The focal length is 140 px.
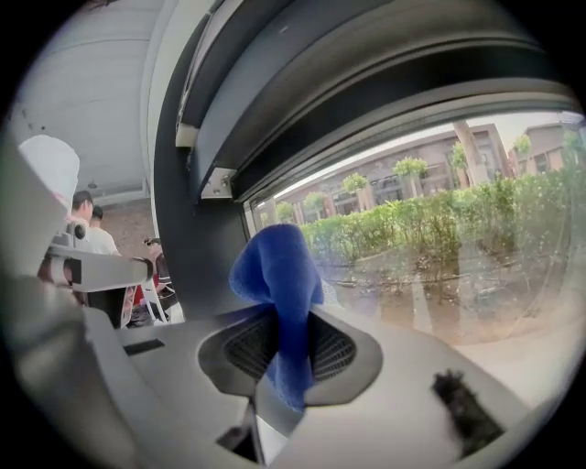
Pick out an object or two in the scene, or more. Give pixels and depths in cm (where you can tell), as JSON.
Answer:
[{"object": "glass", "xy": [440, 239]}, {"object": "blue cloth", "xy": [280, 274], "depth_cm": 9.4}]

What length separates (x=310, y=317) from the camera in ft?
0.273

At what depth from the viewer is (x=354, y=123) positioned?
0.063 m

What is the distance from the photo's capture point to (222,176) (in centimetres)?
16.1

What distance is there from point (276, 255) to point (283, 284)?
2.1 centimetres

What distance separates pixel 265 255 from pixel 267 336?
0.190 feet

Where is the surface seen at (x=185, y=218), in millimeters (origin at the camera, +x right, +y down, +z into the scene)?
(-139, -20, 148)

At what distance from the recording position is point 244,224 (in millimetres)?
199

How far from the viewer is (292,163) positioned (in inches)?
4.15

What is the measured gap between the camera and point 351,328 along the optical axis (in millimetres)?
64

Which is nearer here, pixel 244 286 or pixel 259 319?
pixel 259 319

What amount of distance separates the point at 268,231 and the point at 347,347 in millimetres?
90

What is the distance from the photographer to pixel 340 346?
0.060 metres

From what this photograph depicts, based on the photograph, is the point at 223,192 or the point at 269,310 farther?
the point at 223,192

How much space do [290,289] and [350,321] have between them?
0.043 meters

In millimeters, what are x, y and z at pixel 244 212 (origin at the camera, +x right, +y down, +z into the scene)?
(-75, -33, 197)

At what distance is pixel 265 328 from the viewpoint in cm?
7.9

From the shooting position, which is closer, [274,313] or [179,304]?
[274,313]
